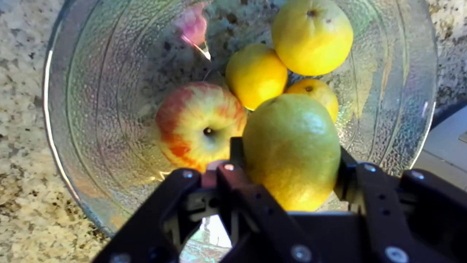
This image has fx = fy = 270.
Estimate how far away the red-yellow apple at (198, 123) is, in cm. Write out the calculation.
Physical span: about 7.8 cm
Edges: (174, 164), (221, 86)
Apparent span = sqrt((221 - 174)^2 + (164 - 86)^2) = 91 px
Distance from the camera = focal length * physical span / apparent span = 270 * 7.8 / 91 = 23.1 cm
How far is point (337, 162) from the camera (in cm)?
13.8
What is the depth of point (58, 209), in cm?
31.3
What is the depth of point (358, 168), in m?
0.127
